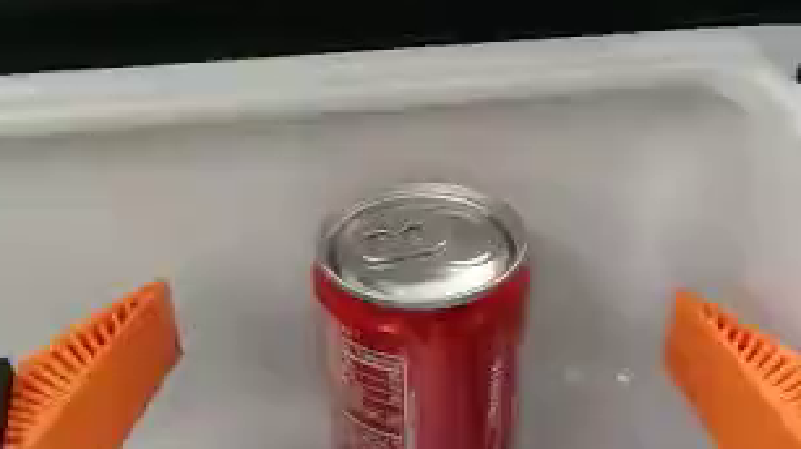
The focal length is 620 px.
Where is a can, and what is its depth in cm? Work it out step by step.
Location: (418, 278)
Opposite edges: (326, 368), (518, 344)
Size in pixels = sqrt((518 - 326)**2 + (368 - 344)**2) = 193 px
Actual size ~ 4.9 cm
Distance = focal length * actual size / size in pixels = 620 * 4.9 / 193 = 15.7 cm
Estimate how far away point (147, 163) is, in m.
0.167
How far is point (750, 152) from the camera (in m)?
0.178
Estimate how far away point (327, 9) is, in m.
0.160
